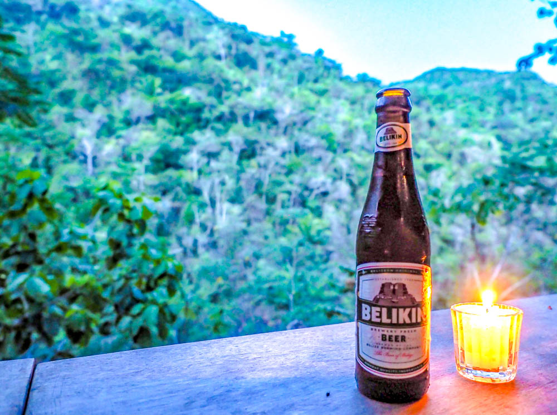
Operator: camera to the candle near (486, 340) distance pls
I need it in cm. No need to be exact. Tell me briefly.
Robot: Approximately 45cm.
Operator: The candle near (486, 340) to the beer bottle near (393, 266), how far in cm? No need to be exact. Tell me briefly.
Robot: Around 11cm, point to point.
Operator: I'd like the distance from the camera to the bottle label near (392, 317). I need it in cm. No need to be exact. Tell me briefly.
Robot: Approximately 41cm.
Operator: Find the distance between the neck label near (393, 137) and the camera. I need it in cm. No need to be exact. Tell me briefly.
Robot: 43cm or so.
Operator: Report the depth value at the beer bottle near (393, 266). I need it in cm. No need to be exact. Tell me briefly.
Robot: 41cm or so.
